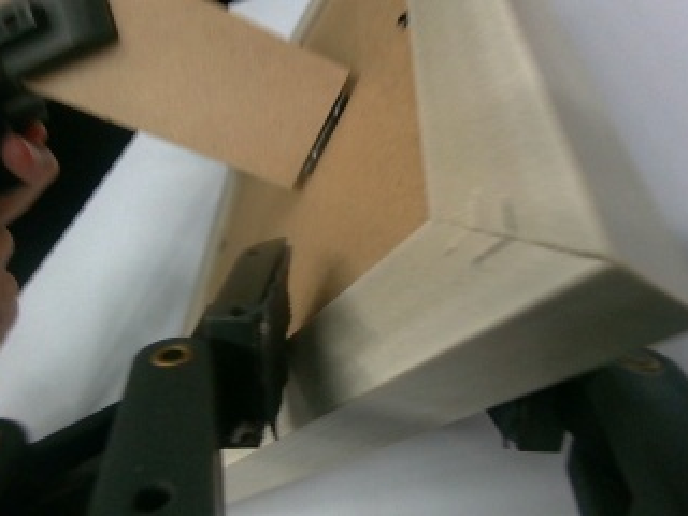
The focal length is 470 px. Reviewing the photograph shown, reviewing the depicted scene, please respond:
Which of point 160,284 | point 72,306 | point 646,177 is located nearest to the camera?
point 646,177

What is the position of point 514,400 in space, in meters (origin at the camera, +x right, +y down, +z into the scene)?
(0.027, 0.022, 0.074)

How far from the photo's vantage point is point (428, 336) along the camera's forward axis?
0.062m

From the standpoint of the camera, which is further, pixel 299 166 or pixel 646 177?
pixel 299 166

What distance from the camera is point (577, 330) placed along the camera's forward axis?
54mm

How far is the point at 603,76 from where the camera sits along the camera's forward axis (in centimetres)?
19.4

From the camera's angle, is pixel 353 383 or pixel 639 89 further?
pixel 639 89

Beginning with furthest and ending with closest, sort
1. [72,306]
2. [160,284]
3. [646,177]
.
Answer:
[72,306]
[160,284]
[646,177]

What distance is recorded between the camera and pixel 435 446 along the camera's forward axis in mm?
157

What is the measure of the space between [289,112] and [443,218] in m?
0.142

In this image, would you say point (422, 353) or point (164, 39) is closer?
point (422, 353)

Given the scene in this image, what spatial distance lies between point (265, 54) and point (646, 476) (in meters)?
0.182

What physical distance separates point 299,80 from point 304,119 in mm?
15

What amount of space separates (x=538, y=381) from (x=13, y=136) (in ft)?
0.690

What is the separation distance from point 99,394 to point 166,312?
0.217 ft

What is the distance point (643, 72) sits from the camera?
18.4 cm

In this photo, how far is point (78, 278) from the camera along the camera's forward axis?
404 mm

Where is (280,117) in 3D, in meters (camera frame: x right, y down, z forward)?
(-0.026, -0.059, 0.194)

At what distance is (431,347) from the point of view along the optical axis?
2.38 inches

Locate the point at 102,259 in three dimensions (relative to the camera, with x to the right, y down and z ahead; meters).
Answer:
(-0.208, 0.001, 0.395)

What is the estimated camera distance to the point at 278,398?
3.29 inches

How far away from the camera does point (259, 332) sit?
2.95 inches
